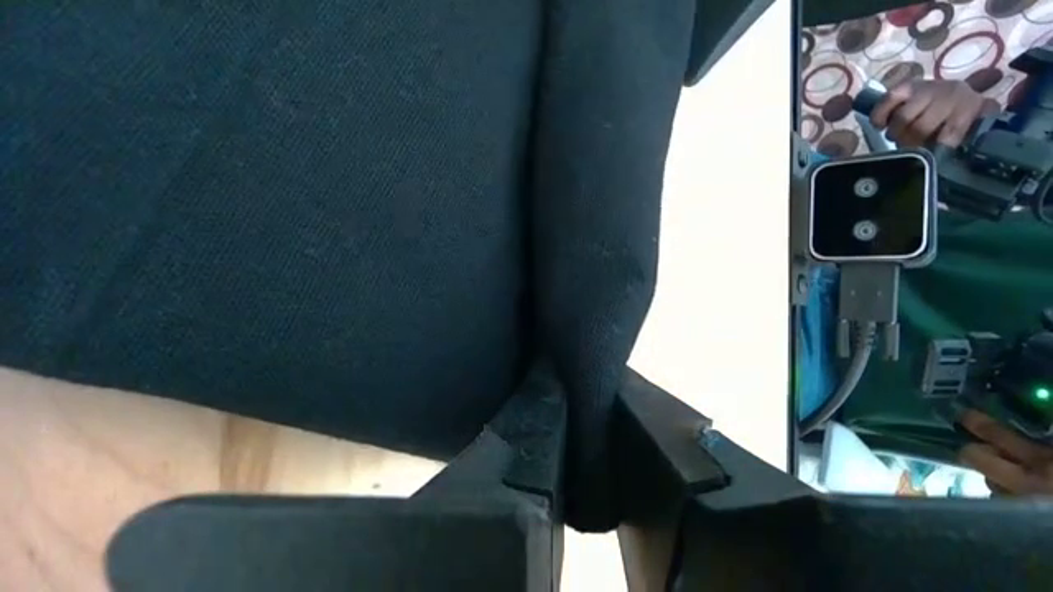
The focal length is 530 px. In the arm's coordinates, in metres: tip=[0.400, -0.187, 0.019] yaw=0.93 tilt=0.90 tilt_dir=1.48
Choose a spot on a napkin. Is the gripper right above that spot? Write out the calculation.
Napkin: at (579, 370)
Where the gripper would land: (519, 389)
Gap right in the image ≈ -0.011 m, after correcting for the viewing angle (in raw pixels, the point is right of the landing spot)
Gap up in the image ≈ 0.005 m
Image right, in the arm's axes = (cos(yaw), sin(yaw)) = (cos(0.93), sin(0.93)) = (0.598, 0.802)
Image up, in the arm's axes = (-sin(yaw), cos(yaw)) = (-0.802, 0.598)
Move = gap right × image right + gap up × image up = -0.011 × (0.598, 0.802) + 0.005 × (-0.802, 0.598) = (-0.011, -0.006) m
New position = tip + move = (0.400, -0.187) + (-0.011, -0.006) = (0.389, -0.193) m
Distance to move = √((-0.011)² + (-0.006)²) = 0.013 m
Lined up (within 0.02 m)? 0.013 < 0.02, so yes
